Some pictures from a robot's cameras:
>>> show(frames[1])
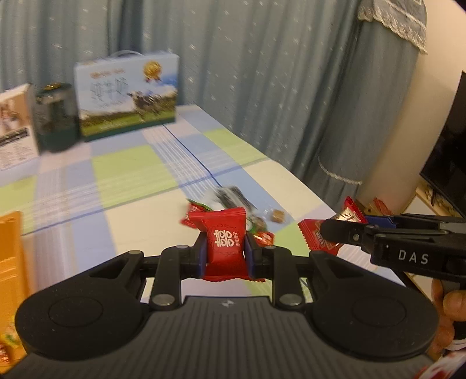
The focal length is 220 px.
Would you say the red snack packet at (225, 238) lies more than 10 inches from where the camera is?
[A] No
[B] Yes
[A]
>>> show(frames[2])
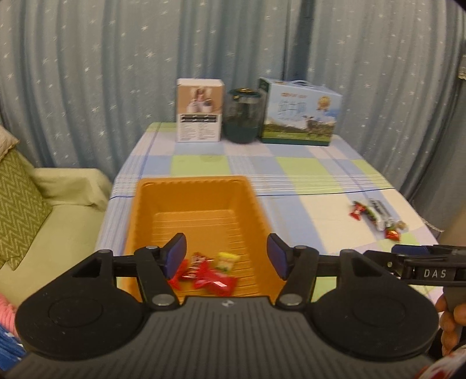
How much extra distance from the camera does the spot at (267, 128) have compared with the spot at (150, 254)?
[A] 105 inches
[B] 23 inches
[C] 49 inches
[B]
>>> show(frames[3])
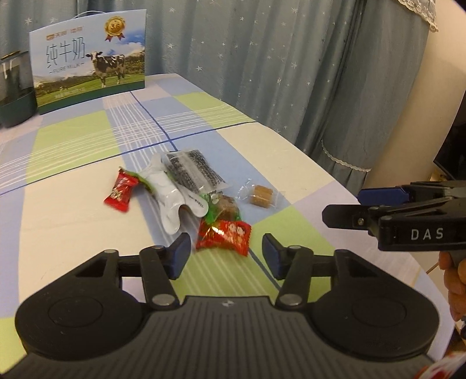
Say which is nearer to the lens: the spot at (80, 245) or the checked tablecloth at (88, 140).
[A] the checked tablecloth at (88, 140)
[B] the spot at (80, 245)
[B]
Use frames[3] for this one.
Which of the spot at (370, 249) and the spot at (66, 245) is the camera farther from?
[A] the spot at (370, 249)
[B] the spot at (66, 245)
[A]
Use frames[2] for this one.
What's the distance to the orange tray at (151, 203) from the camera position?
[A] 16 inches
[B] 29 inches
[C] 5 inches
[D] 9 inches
[A]
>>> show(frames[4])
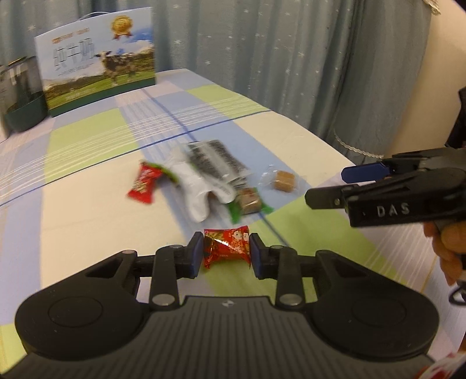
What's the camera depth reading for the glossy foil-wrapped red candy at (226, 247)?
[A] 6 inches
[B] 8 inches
[A]
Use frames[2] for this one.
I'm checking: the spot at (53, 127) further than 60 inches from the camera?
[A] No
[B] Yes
[A]
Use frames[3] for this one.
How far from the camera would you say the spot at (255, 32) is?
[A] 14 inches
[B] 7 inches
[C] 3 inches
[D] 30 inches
[D]
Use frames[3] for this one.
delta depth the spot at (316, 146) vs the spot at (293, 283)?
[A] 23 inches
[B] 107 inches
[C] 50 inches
[C]
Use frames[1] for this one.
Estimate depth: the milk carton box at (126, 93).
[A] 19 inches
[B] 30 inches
[A]
